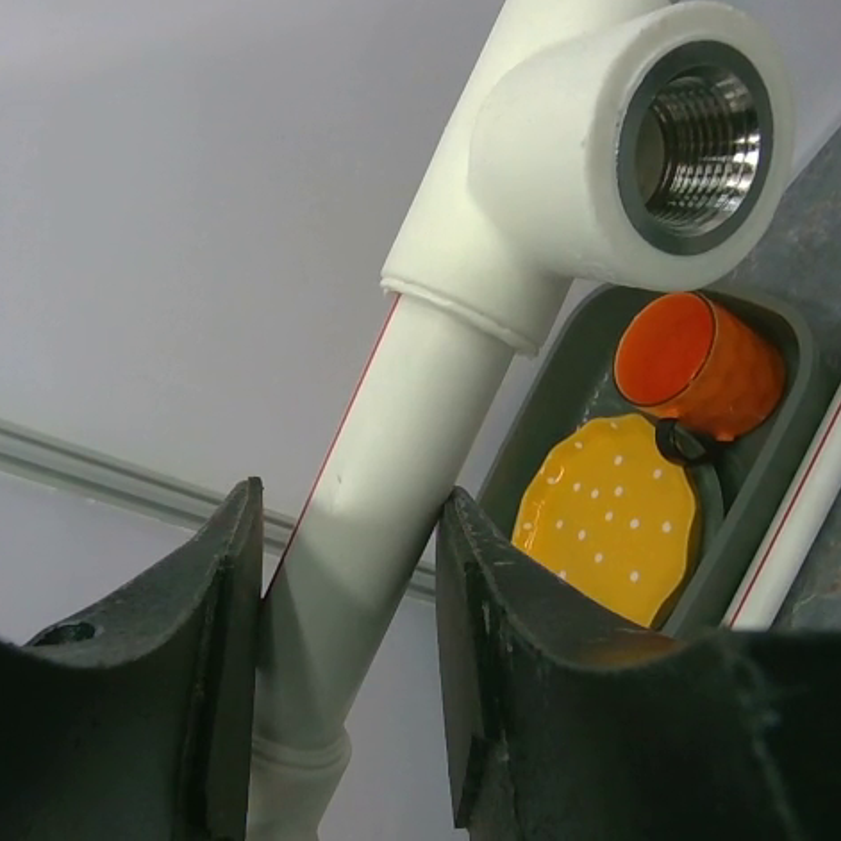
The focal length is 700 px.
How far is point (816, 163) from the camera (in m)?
0.535
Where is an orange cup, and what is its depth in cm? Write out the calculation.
Pixel: (690, 366)
Edges: (630, 324), (767, 415)
Size in pixels = √((767 − 630)² + (415 − 324)²) = 164 px
Physical size ≈ 11.2 cm
Depth = focal length × physical size / size in pixels = 700 × 11.2 / 164 = 47.8 cm
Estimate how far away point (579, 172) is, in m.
0.095
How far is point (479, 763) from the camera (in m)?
0.090
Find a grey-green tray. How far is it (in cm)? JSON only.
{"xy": [575, 390], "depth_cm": 63.7}
